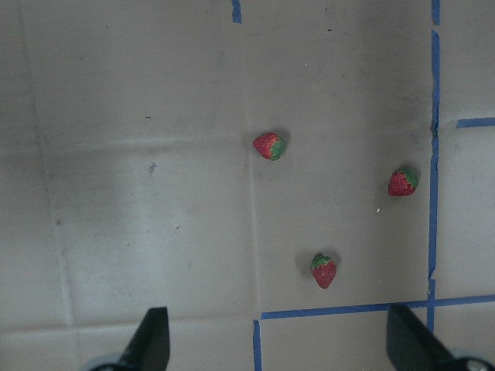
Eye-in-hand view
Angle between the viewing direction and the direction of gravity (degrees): 9 deg
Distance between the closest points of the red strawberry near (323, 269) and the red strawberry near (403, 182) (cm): 11 cm
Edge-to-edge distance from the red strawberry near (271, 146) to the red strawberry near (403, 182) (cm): 14 cm
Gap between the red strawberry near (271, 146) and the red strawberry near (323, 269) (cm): 14 cm
